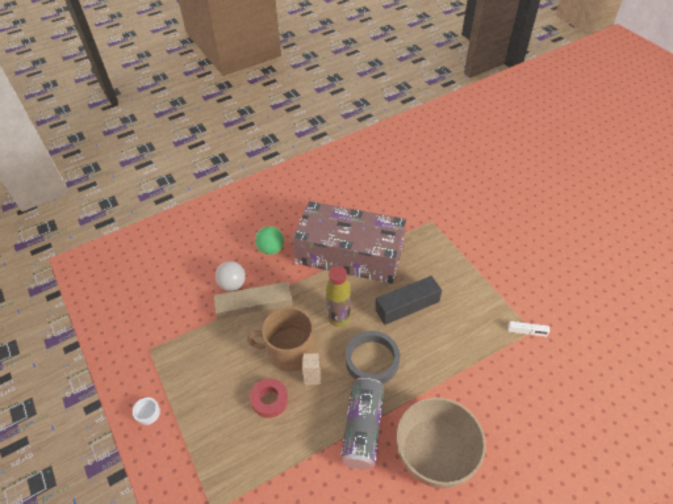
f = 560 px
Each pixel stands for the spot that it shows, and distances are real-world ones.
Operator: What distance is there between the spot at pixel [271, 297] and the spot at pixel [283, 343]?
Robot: 95 millimetres
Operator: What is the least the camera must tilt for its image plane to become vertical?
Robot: 51°
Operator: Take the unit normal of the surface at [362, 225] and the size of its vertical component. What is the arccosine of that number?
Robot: 0°
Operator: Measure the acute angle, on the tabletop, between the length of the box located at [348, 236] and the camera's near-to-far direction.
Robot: 73°
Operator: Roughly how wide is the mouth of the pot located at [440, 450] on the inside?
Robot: 125 millimetres
